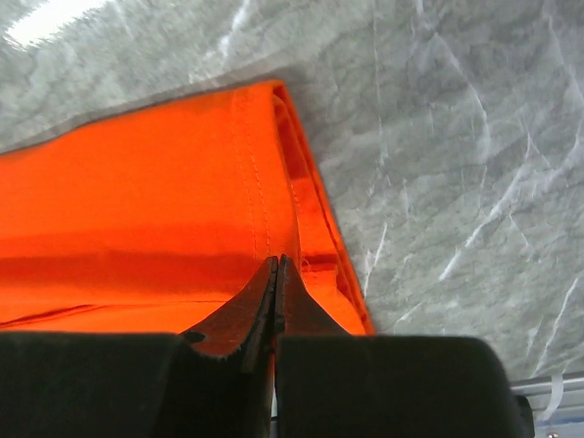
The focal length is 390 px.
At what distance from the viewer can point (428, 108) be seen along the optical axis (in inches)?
6.51

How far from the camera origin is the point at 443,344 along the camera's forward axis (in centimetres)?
3.3

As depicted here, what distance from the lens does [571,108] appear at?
6.36 inches

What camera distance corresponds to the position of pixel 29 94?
0.17m

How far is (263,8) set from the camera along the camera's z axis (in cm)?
14.4

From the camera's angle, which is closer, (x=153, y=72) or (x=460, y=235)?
(x=153, y=72)

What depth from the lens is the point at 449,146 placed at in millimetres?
176

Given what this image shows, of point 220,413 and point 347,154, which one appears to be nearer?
point 220,413

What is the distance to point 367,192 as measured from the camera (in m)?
0.20

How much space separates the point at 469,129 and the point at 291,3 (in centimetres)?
9.3

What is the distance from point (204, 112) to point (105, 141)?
0.167 feet

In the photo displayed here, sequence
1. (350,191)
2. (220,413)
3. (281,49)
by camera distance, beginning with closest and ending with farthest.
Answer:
(220,413), (281,49), (350,191)

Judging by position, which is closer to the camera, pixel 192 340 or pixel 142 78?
pixel 192 340

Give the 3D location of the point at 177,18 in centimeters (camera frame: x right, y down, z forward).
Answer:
(-4.4, -7.8, 14.8)

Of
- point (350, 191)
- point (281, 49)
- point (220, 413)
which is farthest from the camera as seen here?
point (350, 191)

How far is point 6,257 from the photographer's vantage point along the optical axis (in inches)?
8.52

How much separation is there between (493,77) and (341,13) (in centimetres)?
6.8

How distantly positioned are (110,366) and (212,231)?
158mm

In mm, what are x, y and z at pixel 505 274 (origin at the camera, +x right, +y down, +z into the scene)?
(126, 33, 226)

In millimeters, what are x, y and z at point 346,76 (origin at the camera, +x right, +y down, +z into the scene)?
(22, -59, 159)

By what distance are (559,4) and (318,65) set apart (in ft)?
0.29

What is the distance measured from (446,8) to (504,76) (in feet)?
0.13

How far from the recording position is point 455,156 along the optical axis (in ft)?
0.59
